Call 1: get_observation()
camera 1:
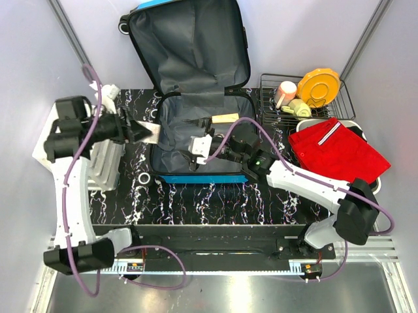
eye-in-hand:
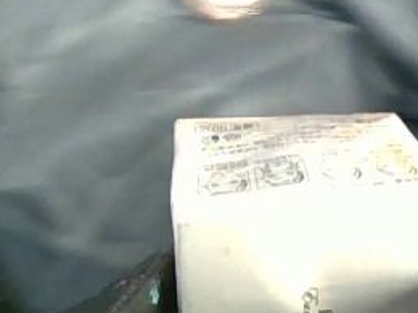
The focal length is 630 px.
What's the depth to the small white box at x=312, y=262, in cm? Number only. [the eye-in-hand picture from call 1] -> 12.0
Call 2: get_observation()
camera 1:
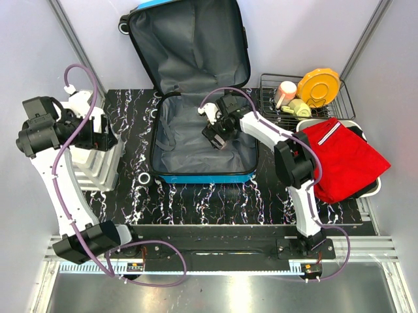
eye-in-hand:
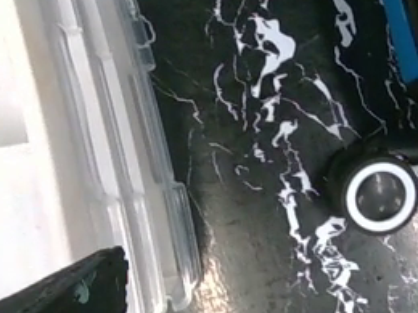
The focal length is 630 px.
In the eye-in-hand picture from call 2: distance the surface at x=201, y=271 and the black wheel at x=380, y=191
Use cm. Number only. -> 14.2
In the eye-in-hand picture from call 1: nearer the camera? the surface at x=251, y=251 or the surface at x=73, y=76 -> surface at x=251, y=251
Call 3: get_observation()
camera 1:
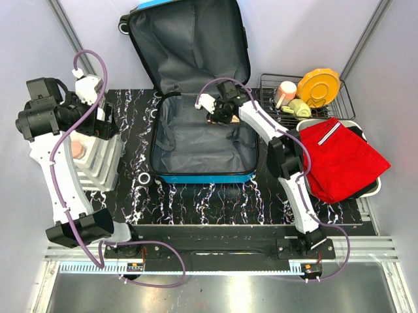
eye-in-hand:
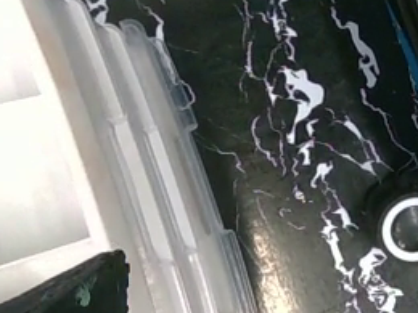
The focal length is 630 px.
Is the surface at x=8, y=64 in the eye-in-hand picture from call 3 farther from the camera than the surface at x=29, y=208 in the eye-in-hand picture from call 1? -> Nope.
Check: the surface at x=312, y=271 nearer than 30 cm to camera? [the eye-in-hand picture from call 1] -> Yep.
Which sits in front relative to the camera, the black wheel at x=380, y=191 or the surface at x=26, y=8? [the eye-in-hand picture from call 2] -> surface at x=26, y=8
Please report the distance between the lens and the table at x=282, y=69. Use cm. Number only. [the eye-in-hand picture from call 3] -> 48.1
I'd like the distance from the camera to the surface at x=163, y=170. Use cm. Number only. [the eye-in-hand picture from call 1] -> 47.8
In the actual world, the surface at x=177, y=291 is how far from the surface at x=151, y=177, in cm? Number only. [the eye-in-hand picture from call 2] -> 7.8
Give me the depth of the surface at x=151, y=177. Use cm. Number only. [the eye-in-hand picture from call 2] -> 42.0
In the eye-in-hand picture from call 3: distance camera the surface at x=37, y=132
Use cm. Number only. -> 28.6
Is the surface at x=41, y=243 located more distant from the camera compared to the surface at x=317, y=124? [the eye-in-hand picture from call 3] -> Nope.
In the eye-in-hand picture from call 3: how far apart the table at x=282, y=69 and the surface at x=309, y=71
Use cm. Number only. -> 2.1
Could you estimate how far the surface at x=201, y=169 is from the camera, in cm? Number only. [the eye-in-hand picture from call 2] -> 45.3
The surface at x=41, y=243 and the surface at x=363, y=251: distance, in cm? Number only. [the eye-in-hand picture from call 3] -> 26.1
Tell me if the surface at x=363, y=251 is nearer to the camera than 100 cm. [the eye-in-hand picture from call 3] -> Yep.
